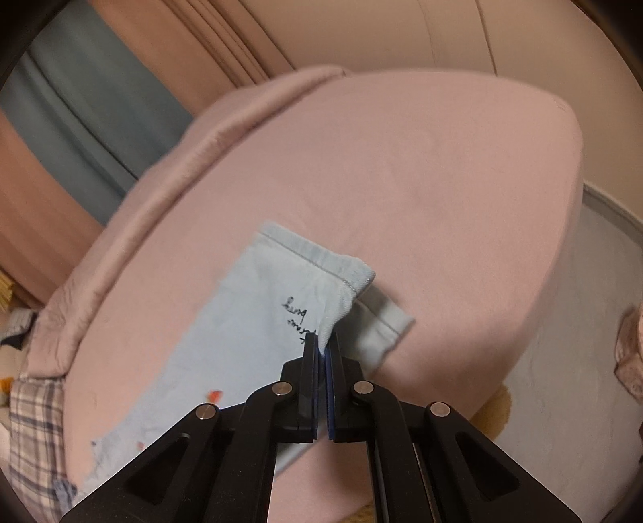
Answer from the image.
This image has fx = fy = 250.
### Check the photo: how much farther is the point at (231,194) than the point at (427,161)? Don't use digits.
Seven inches.

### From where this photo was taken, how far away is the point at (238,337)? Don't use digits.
Seven inches.

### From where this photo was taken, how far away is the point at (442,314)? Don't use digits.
Five inches.

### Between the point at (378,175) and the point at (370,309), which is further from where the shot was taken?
The point at (378,175).

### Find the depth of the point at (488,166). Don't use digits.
Six inches.

